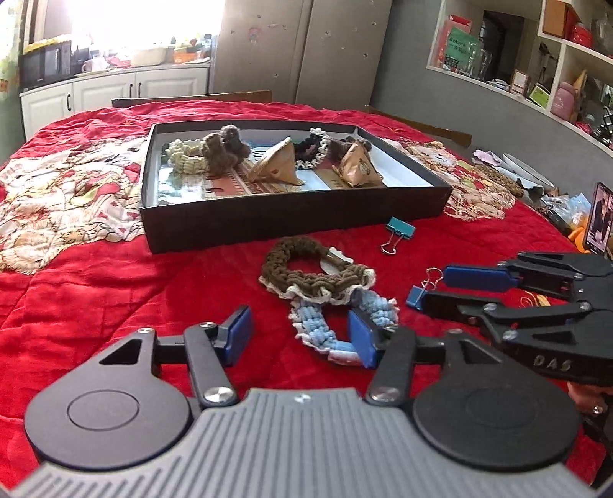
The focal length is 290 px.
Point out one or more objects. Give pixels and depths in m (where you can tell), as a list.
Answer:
- teal binder clip [400,230]: 0.265 m
- black tray [291,218]: 0.226 m
- phone [598,218]
- brown crocheted ring [310,268]
- blue binder clip [416,295]
- light blue ring [326,326]

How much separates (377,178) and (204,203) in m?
0.220

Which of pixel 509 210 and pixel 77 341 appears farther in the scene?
pixel 509 210

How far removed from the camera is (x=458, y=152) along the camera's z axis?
0.728m

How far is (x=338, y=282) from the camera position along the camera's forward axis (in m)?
0.171

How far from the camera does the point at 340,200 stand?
23.6cm

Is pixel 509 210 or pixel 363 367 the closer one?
pixel 363 367

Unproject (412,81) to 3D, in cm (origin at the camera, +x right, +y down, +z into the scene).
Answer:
(57.9, -86.4, 126.8)

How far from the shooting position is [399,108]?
1.400 m

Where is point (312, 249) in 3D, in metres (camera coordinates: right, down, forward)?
(0.007, 0.004, 0.214)

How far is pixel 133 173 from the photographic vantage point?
0.934ft

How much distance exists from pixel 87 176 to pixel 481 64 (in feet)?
4.962

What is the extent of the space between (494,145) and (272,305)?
1.156 m

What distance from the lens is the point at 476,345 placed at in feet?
0.263

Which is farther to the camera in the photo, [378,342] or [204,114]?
[204,114]

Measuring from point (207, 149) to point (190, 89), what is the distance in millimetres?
1566

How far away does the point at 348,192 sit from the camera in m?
0.235

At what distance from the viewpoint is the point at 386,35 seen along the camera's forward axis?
1.339 meters
